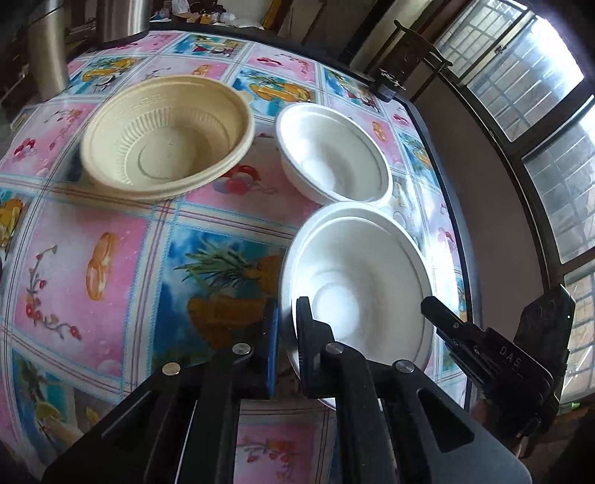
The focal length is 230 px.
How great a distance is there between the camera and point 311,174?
8.96 inches

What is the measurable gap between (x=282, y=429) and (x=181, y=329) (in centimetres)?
10.7

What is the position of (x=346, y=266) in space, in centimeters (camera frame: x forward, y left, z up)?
(17.8, -4.8, -1.8)

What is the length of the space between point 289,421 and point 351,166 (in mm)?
253

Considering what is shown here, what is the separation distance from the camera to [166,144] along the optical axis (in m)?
0.182

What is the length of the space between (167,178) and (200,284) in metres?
0.095

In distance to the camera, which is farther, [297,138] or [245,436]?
[297,138]

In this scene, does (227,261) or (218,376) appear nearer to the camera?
(218,376)

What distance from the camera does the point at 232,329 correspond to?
0.150 meters

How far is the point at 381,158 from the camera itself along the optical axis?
0.726ft

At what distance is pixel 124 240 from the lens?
0.466 feet

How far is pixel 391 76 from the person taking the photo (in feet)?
1.237

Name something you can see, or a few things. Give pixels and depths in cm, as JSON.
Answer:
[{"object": "white foam bowl", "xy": [334, 152], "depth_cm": 24.2}, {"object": "tan ribbed bowl", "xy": [167, 137], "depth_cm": 18.4}, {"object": "colourful fruit-print cloth", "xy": [111, 268], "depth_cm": 13.2}]

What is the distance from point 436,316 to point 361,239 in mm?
88

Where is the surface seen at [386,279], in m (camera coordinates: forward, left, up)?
(0.178, -0.084, -0.030)

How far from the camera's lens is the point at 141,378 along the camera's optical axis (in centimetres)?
11.3

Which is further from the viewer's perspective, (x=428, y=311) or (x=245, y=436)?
(x=428, y=311)

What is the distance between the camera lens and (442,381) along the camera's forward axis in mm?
197
